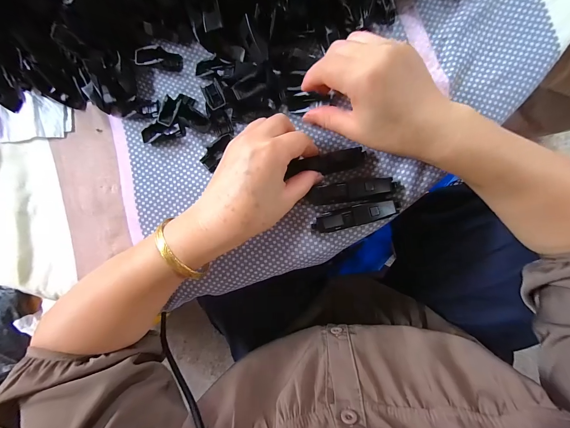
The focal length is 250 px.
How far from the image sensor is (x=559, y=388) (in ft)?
0.63

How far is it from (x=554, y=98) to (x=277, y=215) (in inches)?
40.93

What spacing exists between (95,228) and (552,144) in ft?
4.78

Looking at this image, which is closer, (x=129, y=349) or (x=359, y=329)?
(x=129, y=349)

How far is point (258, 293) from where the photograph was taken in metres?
0.40

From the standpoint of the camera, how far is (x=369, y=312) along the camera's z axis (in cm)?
35.6

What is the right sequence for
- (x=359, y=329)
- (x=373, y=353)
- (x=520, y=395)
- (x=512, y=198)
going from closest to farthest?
(x=520, y=395)
(x=512, y=198)
(x=373, y=353)
(x=359, y=329)

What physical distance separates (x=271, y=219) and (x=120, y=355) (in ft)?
0.60

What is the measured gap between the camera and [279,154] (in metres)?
0.18

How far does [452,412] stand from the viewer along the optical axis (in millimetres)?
187

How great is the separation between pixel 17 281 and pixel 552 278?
1.737 feet

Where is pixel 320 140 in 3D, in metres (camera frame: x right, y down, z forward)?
(0.035, -0.073, 0.248)

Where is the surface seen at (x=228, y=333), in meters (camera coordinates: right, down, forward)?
(-0.083, 0.176, 0.370)

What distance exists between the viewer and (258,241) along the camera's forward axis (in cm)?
24.9

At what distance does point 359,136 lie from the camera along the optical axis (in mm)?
207

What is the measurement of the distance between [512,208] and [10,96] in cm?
51.8

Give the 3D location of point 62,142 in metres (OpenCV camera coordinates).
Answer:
(-0.243, -0.078, 0.274)

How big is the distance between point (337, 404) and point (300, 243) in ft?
0.45

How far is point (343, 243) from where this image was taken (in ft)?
0.80

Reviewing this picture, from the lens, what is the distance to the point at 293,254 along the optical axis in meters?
0.24

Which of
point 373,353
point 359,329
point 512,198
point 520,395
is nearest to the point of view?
point 520,395

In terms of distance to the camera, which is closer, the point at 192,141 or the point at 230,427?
the point at 230,427

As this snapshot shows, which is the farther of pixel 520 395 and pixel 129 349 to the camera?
pixel 129 349
